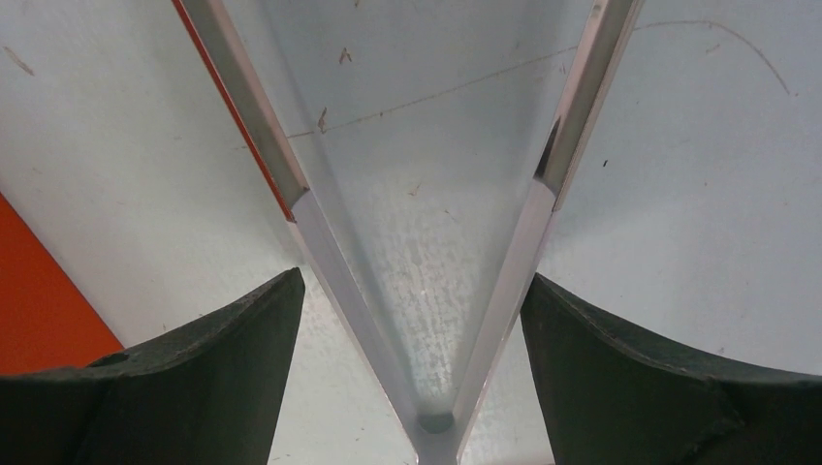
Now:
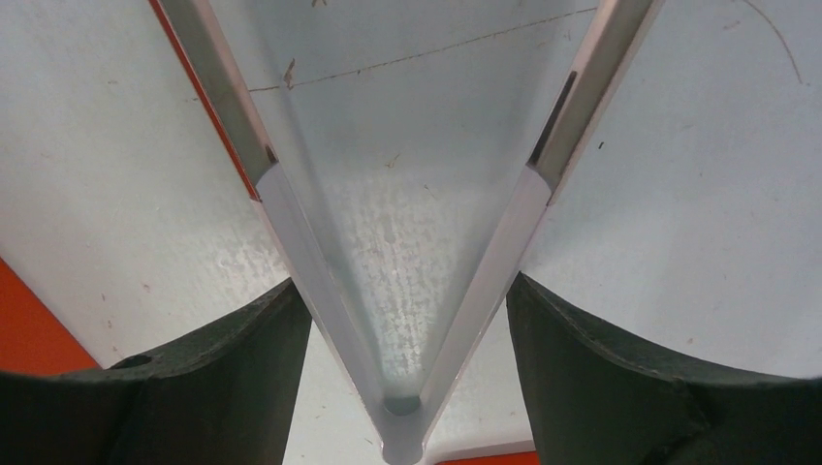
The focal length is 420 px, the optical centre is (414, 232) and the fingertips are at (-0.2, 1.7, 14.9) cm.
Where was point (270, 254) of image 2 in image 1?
[310, 280]
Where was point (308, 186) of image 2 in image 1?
[341, 217]
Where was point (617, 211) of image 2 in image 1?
[629, 223]
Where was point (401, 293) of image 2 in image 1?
[430, 312]
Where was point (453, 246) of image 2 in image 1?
[475, 265]
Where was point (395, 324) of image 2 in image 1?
[426, 343]
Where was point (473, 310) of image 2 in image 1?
[495, 321]
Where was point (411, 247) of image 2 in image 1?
[437, 268]
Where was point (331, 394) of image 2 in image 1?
[369, 416]
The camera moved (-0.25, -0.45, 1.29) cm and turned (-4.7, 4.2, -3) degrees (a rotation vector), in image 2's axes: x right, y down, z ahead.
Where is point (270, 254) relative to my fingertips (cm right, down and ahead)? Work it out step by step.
Same point in image 1: (310, 280)
Lens distortion: small
With the camera's turn undone = (310, 280) rotated by (4.7, -4.2, 3) degrees = (276, 240)
Disparity in y = 240 - 254 = -14 px
Pixels from centre = 240 - 232 = 8 px
Depth = (focal length * move down - pixels from centre * move ahead) / disparity = (420 * (-0.45) - 8 * 1.29) / (-14) = (-189 - 10.32) / (-14) = -199.32 / (-14) = 14.2 cm
Right of the camera = (x - centre x) * depth / focal length = (270 - 414) * 14.2 / 420 = -4.9 cm
Down from the camera = (y - centre y) * depth / focal length = (254 - 232) * 14.2 / 420 = 0.7 cm
Offset = (right, down, depth) - fingertips = (-4.9, 0.7, 14.2) - (-0.2, 1.7, 14.9) = (-4.7, -1.0, -0.7) cm
Between the fingers? maybe
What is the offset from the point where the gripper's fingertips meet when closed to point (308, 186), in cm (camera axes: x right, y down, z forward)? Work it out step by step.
Same point in image 1: (341, 217)
Lens distortion: small, but the parallax is too slight for a reliable depth
Estimated depth: about 13.0 cm
Right of the camera = (x - centre x) * depth / focal length = (308 - 414) * 13.0 / 420 = -3.3 cm
Down from the camera = (y - centre y) * depth / focal length = (186 - 232) * 13.0 / 420 = -1.4 cm
Offset = (right, down, depth) - fingertips = (-3.3, -1.4, 13.0) - (-0.2, 1.7, 14.9) = (-3.1, -3.1, -1.9) cm
Between the fingers? no
